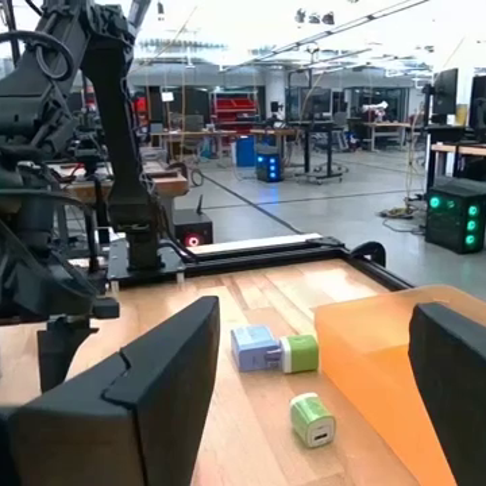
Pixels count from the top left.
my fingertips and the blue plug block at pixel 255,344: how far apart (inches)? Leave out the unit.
15.3
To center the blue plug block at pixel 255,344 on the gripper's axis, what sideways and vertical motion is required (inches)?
left 1.3 / down 8.8
